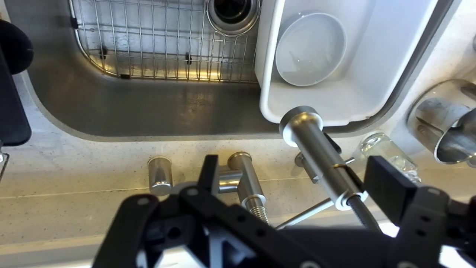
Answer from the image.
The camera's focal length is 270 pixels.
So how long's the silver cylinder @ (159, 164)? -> 8 cm
